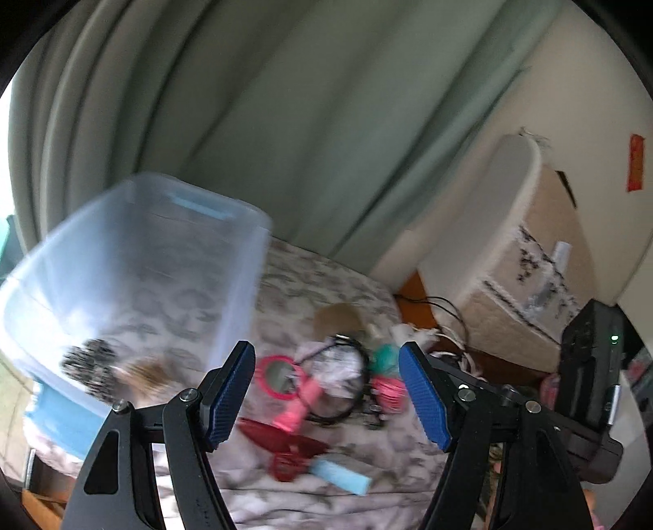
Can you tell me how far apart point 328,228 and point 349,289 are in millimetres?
144

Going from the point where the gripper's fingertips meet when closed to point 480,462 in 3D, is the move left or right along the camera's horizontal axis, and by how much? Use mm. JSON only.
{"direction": "right", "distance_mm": 41}

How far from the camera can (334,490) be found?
0.582 feet

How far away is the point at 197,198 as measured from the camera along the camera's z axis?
256 millimetres

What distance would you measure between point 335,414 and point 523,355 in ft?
2.078

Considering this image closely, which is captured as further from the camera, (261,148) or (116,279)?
(261,148)

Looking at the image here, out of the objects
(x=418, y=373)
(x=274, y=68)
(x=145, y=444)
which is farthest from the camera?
(x=274, y=68)

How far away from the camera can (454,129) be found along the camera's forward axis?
0.357 metres

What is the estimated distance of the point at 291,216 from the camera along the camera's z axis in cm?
50.1

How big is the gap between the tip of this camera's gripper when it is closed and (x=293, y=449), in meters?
0.141

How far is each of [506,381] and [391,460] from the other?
0.617m

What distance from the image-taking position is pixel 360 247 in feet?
1.824

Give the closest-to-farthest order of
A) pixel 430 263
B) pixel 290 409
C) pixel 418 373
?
pixel 418 373 < pixel 290 409 < pixel 430 263

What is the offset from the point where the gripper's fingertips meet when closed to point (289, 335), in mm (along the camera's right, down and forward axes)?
(-45, 37, 181)

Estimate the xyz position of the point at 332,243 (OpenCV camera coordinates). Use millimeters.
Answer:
(15, -77, 541)

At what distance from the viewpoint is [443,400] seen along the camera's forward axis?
7.0 cm

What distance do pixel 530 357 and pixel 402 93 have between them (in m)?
0.767

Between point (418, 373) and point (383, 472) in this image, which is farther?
point (383, 472)

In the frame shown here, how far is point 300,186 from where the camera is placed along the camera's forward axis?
455mm

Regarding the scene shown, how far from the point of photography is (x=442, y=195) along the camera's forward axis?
0.467 m

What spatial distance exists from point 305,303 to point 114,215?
301 mm

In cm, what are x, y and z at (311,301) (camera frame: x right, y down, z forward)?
(-2.1, 3.4, 38.2)

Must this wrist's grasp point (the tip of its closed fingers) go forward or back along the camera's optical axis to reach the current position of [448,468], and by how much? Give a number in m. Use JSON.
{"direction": "back", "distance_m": 0.086}

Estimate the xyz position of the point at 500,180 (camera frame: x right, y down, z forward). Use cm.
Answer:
(39.6, -22.2, 42.8)

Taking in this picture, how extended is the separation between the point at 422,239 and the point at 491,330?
0.274 meters

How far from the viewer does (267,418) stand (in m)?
0.215

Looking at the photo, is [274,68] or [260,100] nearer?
[274,68]
